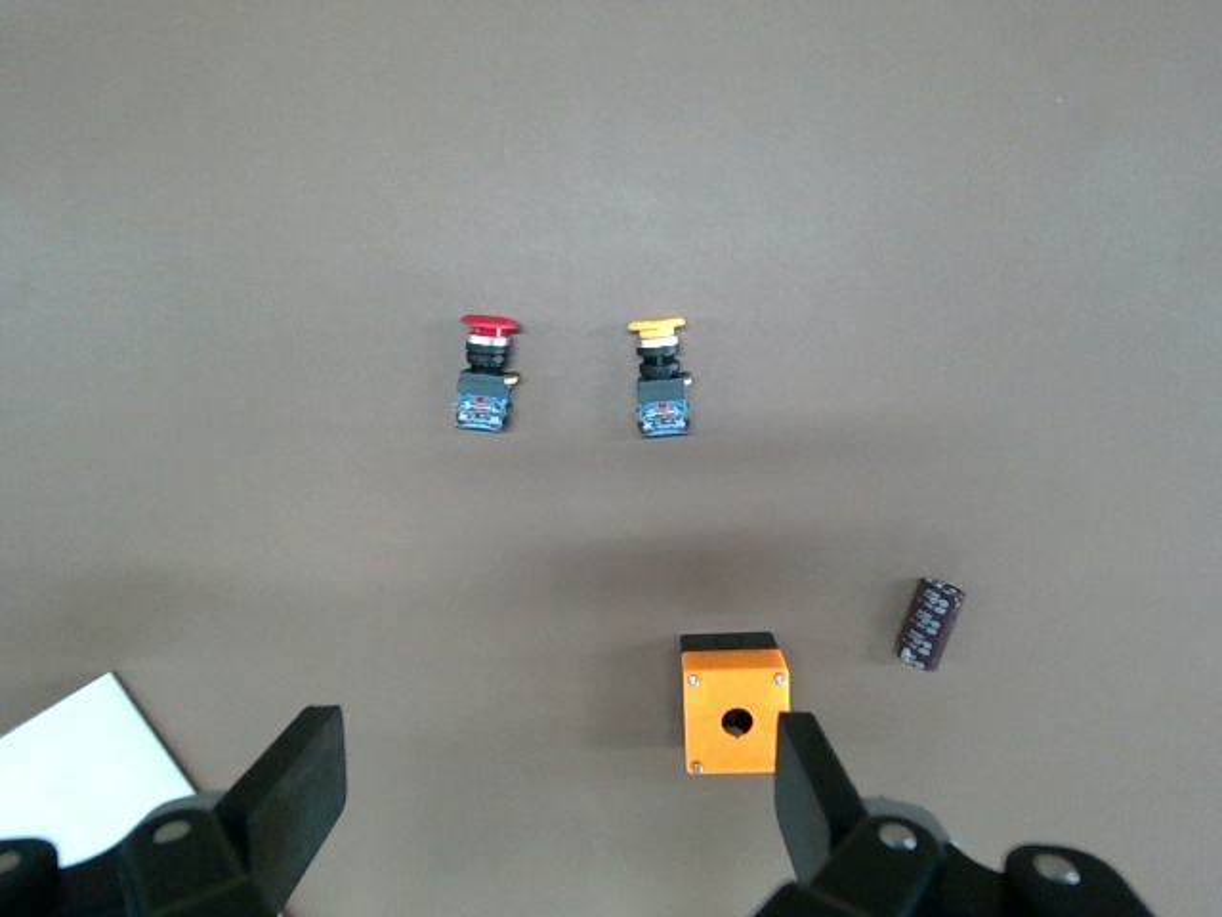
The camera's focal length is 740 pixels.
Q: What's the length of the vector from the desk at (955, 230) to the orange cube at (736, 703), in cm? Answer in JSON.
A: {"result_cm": 35.7}
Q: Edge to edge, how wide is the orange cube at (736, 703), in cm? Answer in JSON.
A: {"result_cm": 7.4}
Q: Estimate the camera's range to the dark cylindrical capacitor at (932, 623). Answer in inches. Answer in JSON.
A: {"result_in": 20.8}
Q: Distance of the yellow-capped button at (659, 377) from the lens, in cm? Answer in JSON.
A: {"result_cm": 50.3}
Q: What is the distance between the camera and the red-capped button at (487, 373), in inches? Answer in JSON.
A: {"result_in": 20.1}
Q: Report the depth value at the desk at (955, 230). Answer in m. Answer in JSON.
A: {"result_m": 0.501}
